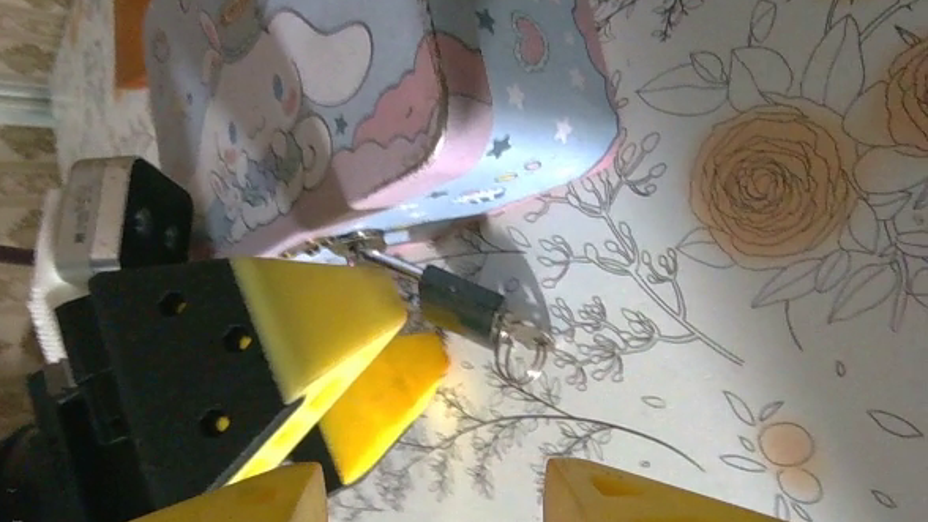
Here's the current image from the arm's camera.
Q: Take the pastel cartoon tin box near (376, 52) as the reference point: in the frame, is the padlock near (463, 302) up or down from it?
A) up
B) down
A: B) down
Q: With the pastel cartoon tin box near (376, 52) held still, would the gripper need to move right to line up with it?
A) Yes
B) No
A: B) No
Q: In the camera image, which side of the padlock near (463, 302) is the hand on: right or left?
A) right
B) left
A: B) left
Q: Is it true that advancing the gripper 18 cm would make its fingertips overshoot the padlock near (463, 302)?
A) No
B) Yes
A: B) Yes
